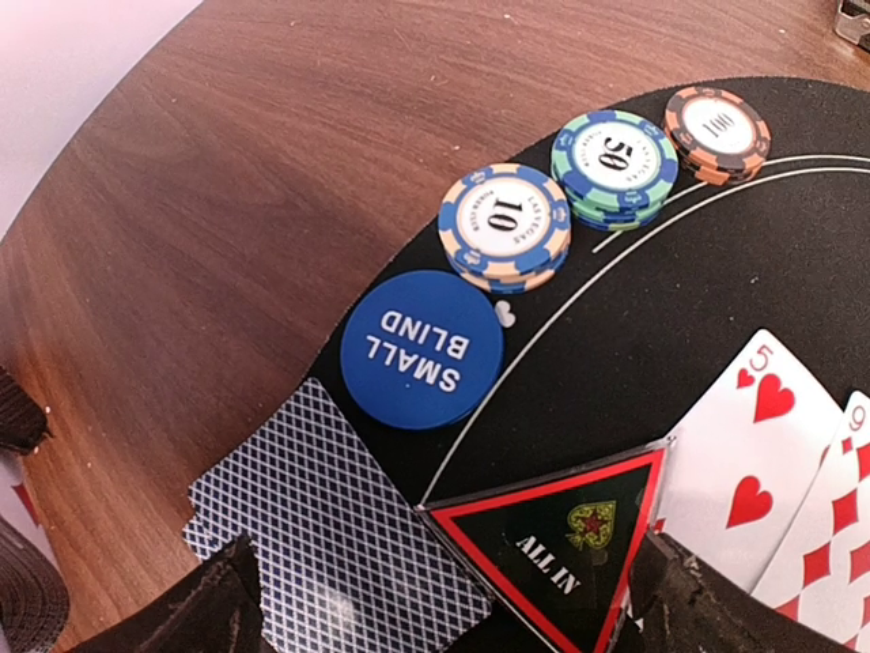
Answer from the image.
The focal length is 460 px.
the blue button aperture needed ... 4.8 cm.
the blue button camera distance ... 13.2 cm.
